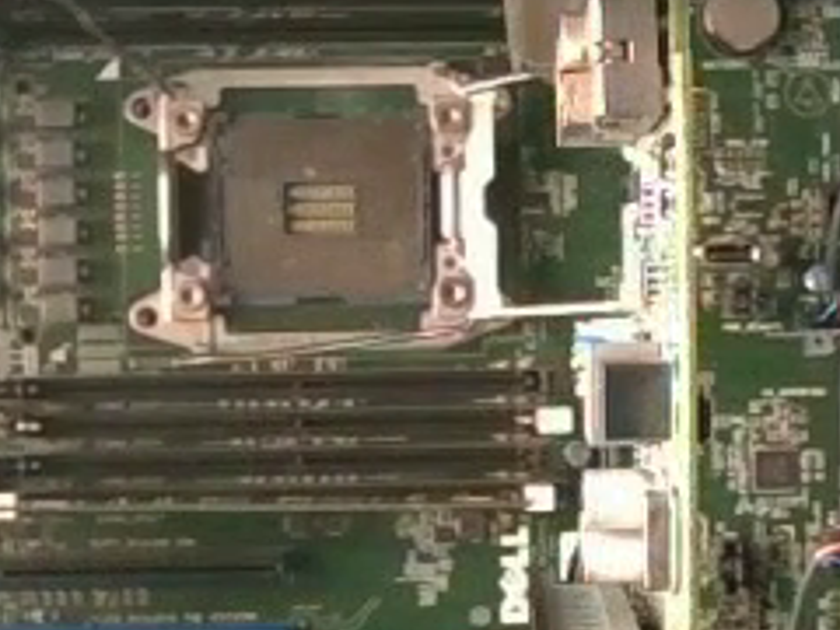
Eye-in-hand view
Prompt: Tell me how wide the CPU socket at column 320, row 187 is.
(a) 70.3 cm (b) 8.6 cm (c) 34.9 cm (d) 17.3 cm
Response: b

